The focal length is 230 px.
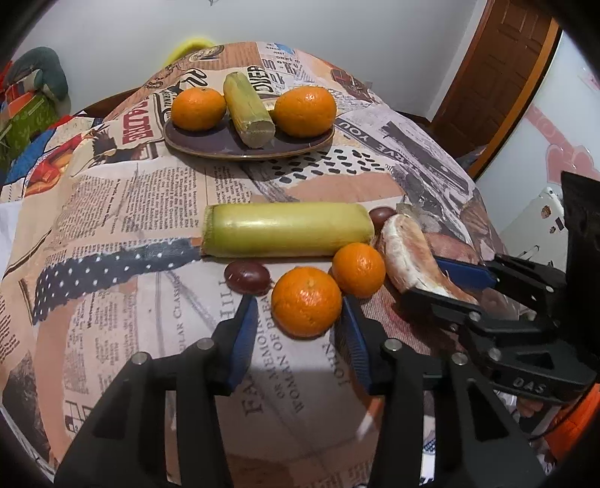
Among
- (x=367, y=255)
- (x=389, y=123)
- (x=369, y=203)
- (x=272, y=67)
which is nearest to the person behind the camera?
(x=367, y=255)

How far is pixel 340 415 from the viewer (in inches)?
3.64

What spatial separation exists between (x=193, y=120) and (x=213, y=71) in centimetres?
28.2

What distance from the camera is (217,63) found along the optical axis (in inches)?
14.65

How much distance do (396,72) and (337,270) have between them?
2.010 meters

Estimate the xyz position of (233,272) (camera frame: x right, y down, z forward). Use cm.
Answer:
(-3.8, 1.7, 12.6)

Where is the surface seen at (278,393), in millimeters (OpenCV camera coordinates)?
(-11, 76, 97)

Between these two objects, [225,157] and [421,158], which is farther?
[421,158]

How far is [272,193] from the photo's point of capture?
187 mm

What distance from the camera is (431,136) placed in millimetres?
1772

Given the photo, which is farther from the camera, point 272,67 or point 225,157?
point 272,67

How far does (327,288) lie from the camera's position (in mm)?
113

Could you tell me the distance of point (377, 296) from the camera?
0.141 meters

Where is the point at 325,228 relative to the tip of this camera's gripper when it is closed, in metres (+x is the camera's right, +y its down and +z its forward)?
(0.015, -0.043, 0.008)

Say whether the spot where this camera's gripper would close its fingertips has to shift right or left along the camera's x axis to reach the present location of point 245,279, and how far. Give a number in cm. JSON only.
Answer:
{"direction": "left", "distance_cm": 3.1}

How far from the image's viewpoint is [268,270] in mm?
140

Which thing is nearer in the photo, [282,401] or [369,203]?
[282,401]

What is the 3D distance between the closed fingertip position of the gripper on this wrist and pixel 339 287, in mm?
24

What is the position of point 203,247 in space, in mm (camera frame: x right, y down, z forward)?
(-58, 3, 129)

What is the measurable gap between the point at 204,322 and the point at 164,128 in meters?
0.208

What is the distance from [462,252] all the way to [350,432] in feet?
0.594

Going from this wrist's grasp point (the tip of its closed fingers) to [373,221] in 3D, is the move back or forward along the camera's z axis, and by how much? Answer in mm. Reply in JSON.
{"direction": "forward", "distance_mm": 40}

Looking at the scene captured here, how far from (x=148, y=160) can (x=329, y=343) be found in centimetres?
21.9

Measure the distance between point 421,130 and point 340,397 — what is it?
17.65 inches

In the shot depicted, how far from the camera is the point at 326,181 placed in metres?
0.201

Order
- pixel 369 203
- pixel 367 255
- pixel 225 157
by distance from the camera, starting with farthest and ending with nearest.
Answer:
pixel 369 203, pixel 225 157, pixel 367 255

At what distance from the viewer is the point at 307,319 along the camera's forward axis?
0.106 m
